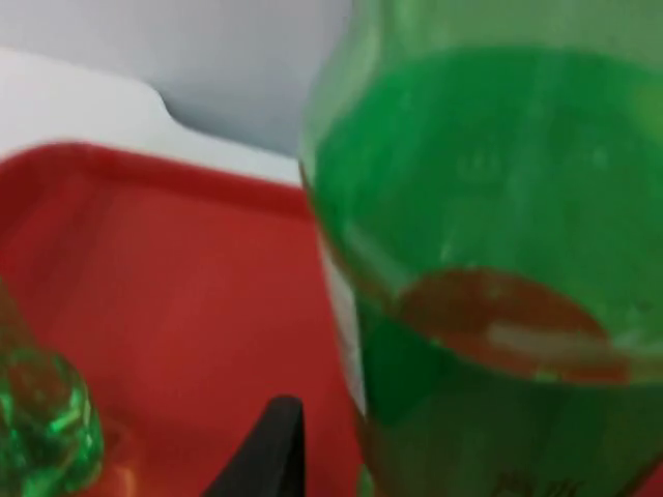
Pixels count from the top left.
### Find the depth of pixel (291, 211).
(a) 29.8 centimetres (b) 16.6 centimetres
(a) 29.8 centimetres

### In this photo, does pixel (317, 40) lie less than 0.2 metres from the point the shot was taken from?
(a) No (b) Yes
(a) No

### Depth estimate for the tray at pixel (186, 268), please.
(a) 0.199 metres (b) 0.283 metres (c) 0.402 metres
(b) 0.283 metres

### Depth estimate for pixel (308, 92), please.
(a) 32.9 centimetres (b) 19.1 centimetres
(a) 32.9 centimetres

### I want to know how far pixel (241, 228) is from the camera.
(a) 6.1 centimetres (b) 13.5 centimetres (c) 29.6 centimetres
(c) 29.6 centimetres

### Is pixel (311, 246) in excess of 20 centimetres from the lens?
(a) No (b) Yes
(b) Yes

